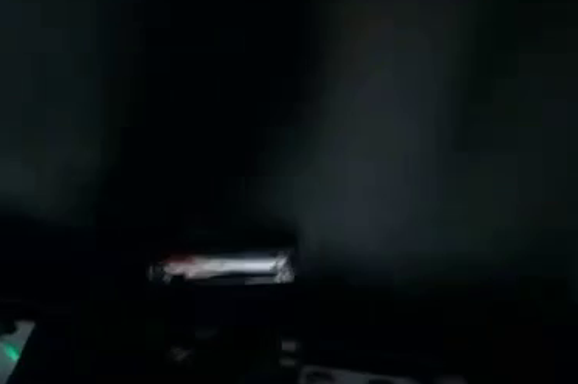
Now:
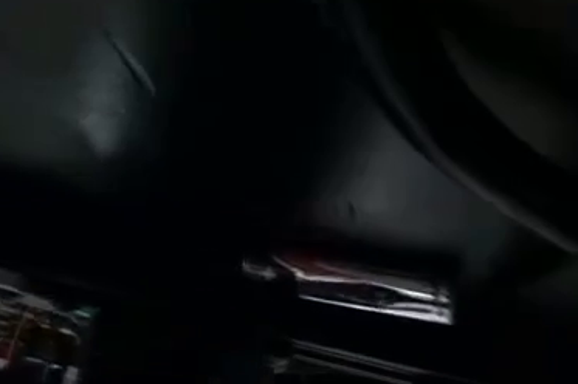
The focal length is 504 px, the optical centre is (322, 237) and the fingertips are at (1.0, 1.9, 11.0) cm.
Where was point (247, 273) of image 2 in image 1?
[150, 280]
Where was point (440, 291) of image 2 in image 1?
[279, 259]
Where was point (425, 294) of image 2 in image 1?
[269, 267]
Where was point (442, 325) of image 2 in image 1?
[285, 286]
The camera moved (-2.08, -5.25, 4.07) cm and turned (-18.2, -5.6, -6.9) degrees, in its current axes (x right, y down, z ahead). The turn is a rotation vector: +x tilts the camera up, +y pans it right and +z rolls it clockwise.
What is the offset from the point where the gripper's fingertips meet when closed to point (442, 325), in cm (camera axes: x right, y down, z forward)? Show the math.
Same point in image 1: (285, 286)
Lens distortion: small
With the camera's turn undone = (285, 286) rotated by (18.2, 5.6, 6.9) degrees = (338, 122)
Disparity in y = 122 - 325 = -203 px
Pixels from centre = 122 - 237 = -115 px
Depth = (focal length * move down - pixels from centre * move ahead) / disparity = (504 * (-5.25) - (-115) * 4.07) / (-203) = (-2646 - (-468.05)) / (-203) = -2177.95 / (-203) = 10.7 cm
Right of the camera = (x - centre x) * depth / focal length = (442 - 322) * 10.7 / 504 = 2.5 cm
Down from the camera = (y - centre y) * depth / focal length = (325 - 237) * 10.7 / 504 = 1.9 cm
Offset = (right, down, depth) - fingertips = (2.5, 1.9, 10.7) - (1.0, 1.9, 11.0) = (1.5, 0.0, -0.3) cm
Is that point where the fingertips would close? yes
